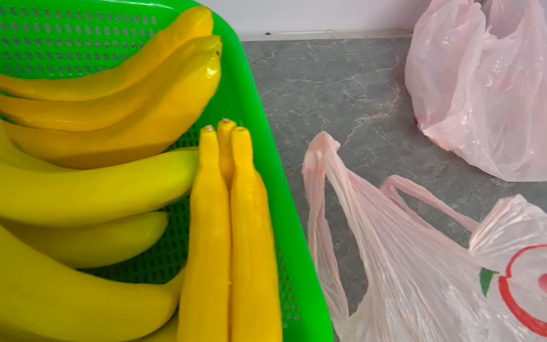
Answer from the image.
Operator: Which one is more distant from the lens: the point at (218, 251) or the point at (429, 186)?
Robot: The point at (429, 186) sits farther back.
Operator: Where along the depth axis is the bananas at (30, 270), counting from the camera?
Robot: The depth is 20.3 cm.
Operator: Looking at this photo, what's the depth of the point at (21, 289)?
Robot: 19.7 cm from the camera.
Operator: The point at (116, 143) is how far from the camera?
Robot: 30.0 cm, roughly.
